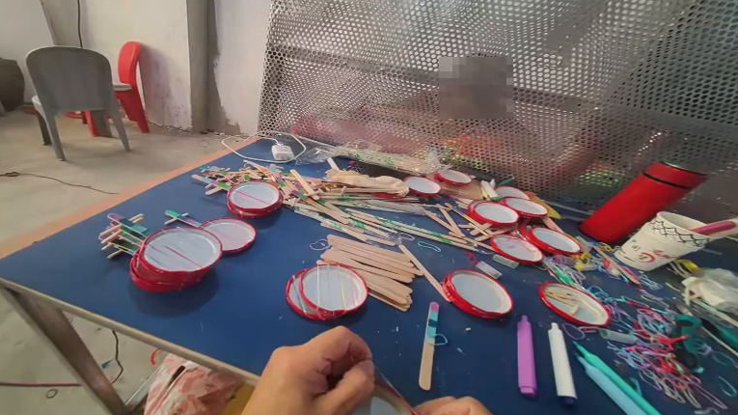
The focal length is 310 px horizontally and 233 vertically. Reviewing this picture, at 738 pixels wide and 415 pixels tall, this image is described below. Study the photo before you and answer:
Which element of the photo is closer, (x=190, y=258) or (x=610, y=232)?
(x=190, y=258)

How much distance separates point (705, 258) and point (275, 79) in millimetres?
1155

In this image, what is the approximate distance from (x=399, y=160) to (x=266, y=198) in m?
0.351

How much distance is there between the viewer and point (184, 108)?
2.199 metres

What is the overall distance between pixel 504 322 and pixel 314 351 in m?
0.251

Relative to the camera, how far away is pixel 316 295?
1.020 ft

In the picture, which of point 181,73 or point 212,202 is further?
point 181,73

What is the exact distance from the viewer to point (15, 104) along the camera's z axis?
1.930 meters

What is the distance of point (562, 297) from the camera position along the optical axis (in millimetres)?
445

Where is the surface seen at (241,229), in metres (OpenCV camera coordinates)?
(-0.164, 0.037, 0.374)

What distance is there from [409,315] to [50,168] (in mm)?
2363

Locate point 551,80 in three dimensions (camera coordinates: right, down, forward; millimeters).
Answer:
(1074, -1016, 1945)

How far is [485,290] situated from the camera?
0.396m

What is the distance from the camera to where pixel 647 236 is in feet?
1.830

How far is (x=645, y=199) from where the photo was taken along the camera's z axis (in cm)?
58.2

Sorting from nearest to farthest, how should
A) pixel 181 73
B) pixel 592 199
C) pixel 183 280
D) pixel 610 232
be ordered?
pixel 183 280, pixel 610 232, pixel 592 199, pixel 181 73

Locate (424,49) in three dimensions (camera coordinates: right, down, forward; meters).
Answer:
(0.503, -1.931, 2.770)

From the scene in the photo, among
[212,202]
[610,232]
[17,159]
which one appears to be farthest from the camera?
[17,159]

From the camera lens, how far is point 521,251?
51.9 centimetres

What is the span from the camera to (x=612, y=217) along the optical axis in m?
0.618

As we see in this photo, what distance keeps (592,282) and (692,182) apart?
0.854 ft

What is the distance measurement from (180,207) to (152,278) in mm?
180
